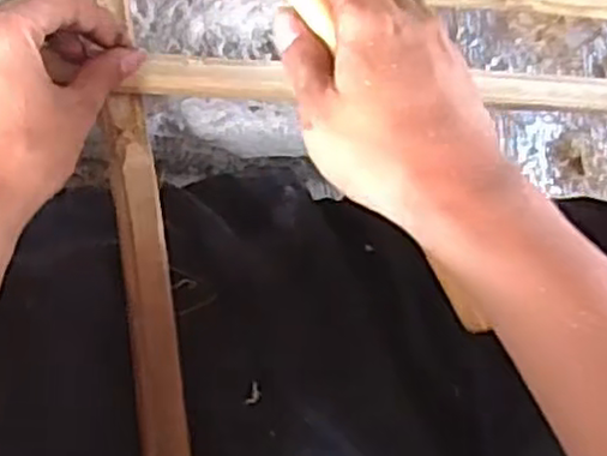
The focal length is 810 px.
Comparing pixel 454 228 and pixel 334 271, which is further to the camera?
pixel 334 271

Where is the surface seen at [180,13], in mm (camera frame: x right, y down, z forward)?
(-72, -125, 470)

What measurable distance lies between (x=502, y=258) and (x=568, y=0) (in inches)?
10.53

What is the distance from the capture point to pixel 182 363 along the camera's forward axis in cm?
41.7

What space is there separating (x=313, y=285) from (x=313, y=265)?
0.036 ft

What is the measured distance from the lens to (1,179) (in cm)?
34.5

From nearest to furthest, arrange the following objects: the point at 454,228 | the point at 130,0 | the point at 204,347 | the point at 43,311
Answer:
the point at 454,228 < the point at 43,311 < the point at 204,347 < the point at 130,0

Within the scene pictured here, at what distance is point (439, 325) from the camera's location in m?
0.408

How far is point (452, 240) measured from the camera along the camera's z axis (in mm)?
330

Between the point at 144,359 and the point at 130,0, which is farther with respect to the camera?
the point at 130,0

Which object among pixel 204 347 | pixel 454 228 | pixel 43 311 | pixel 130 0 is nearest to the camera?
pixel 454 228

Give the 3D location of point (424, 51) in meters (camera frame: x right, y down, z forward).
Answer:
(0.047, -0.073, 0.351)

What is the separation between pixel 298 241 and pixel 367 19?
0.444 feet

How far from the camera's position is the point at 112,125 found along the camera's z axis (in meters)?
0.420

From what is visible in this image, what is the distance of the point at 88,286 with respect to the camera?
0.405m

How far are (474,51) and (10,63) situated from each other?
36.3 cm

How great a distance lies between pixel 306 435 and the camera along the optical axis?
40.7cm

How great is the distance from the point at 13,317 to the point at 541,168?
1.264 ft

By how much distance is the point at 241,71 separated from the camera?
447 mm

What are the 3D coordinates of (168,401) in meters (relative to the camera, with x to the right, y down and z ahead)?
(-0.068, 0.087, 0.398)

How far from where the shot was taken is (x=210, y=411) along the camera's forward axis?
0.412 metres

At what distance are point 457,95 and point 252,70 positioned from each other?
0.447ft
